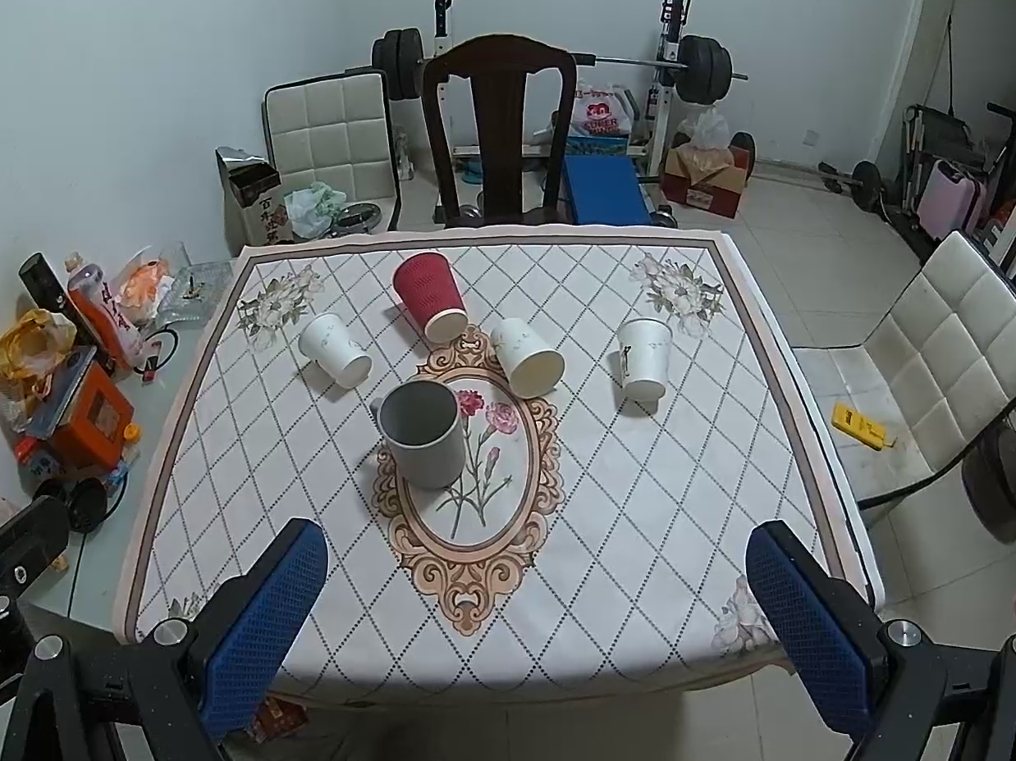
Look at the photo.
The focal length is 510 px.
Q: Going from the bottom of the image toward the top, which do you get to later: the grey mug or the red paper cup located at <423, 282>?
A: The red paper cup
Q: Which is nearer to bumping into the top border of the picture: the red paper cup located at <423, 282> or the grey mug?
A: The red paper cup
